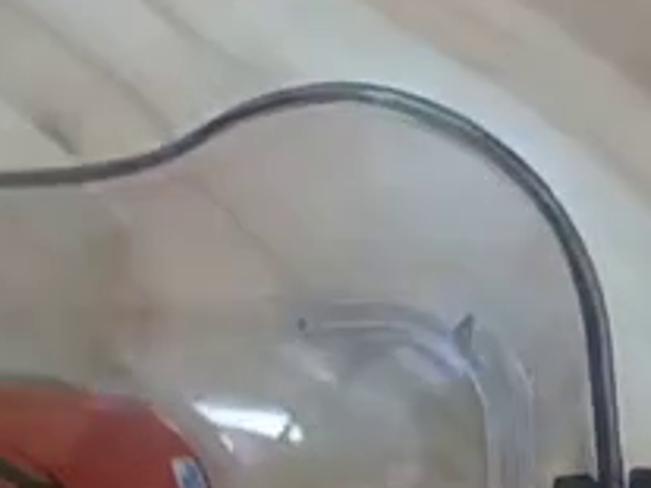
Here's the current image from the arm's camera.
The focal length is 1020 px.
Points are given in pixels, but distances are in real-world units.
- spatial distance the spot at <130, 149> to the spot at <501, 272>: 8.4 cm.
- the spot at <136, 80> / the spot at <275, 14> distance: 3.3 cm.
- real distance the spot at <152, 36> to the spot at <526, 486>: 12.6 cm.
- the spot at <542, 124> camera depth: 21.8 cm.
- the spot at <152, 36> camera depth: 23.7 cm.
